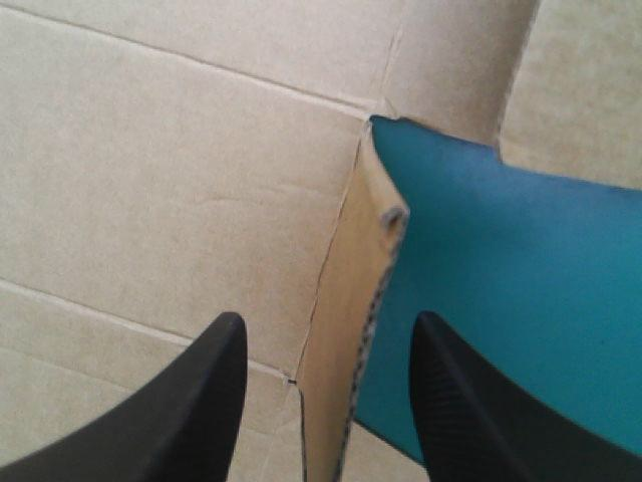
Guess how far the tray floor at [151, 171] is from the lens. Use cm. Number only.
17.3
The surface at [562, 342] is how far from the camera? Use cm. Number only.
16.7
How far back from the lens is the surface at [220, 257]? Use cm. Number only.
17.8
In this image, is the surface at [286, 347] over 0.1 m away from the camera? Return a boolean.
True
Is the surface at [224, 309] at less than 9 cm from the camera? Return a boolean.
False
